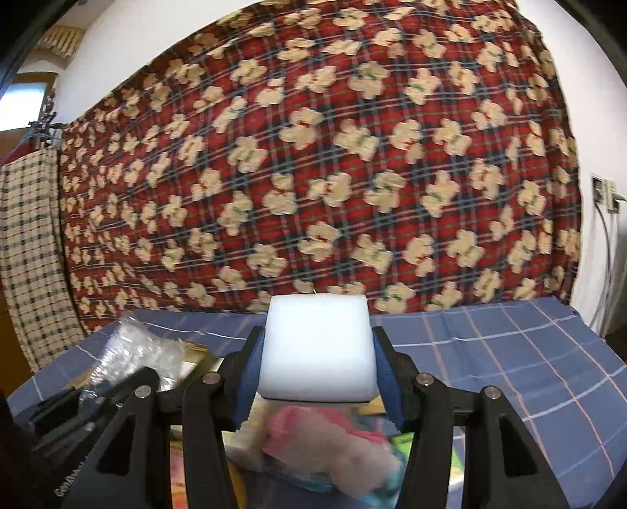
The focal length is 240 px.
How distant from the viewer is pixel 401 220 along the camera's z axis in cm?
40.6

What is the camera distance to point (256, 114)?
36.7 centimetres

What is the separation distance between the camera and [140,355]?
0.383ft

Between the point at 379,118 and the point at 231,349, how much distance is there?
18.90 inches

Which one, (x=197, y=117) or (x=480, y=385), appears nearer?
(x=480, y=385)

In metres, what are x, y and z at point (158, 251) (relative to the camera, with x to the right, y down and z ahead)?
(-0.388, -0.044, 0.499)

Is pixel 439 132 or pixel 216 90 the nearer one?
pixel 439 132

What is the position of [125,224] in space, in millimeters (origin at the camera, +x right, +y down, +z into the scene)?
(-515, -121, 493)

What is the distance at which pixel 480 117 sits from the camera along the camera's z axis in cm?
30.5

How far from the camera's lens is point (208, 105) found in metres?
0.39

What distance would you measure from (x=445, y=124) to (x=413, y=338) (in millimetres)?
386

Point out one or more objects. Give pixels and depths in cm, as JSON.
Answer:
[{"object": "bubble-wrap bag", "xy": [137, 349], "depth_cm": 11.7}, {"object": "blue checked cloth", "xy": [510, 352], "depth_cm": 26.1}, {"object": "white foam block", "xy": [318, 349], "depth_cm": 10.5}]

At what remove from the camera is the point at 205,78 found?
36.5 cm

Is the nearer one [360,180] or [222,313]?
[360,180]

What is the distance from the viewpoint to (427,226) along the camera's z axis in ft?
1.31

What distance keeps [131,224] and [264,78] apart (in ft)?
1.58

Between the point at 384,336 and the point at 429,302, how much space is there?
0.39 meters

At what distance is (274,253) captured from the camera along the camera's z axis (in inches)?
17.80
